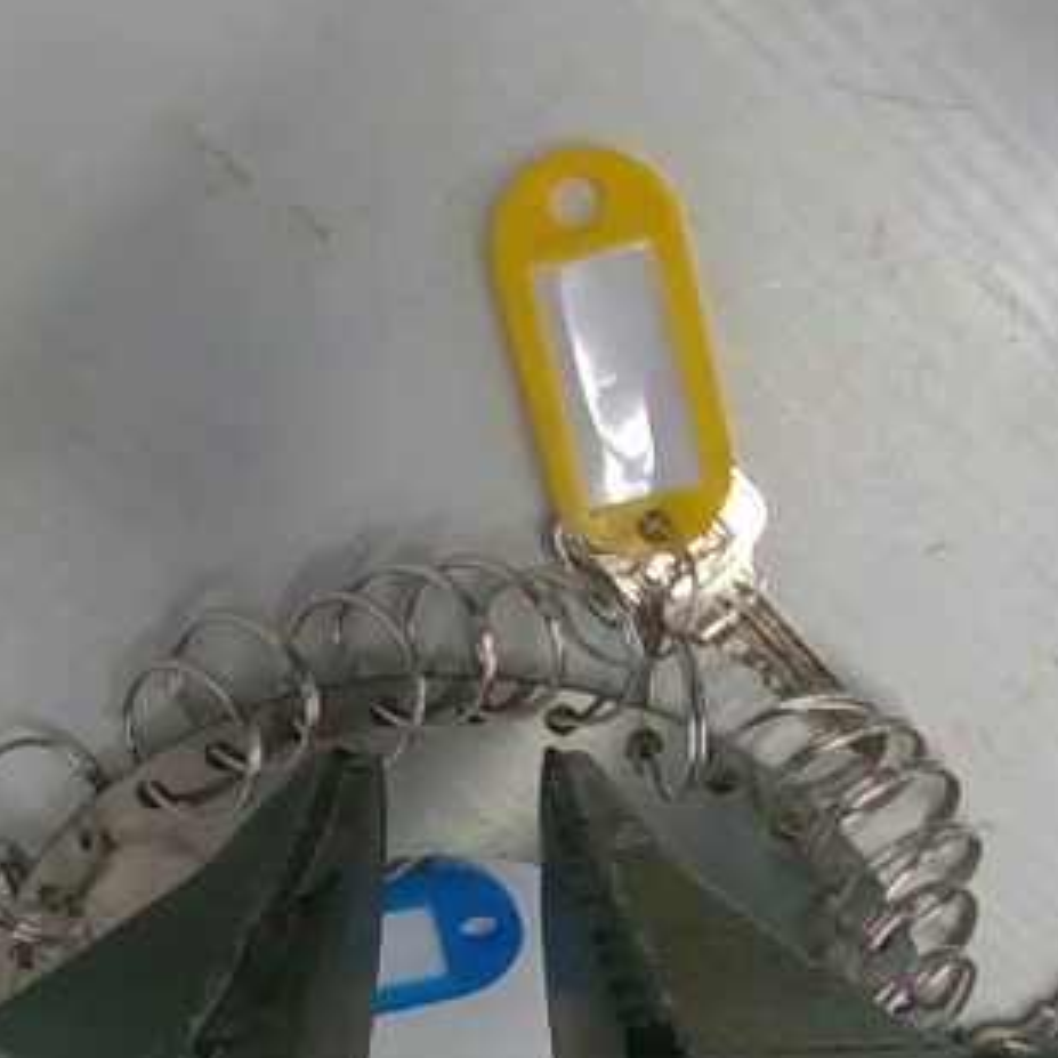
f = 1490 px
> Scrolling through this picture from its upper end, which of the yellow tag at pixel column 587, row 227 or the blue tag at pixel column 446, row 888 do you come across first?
The yellow tag.
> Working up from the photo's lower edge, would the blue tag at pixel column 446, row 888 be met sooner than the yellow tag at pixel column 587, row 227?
Yes.
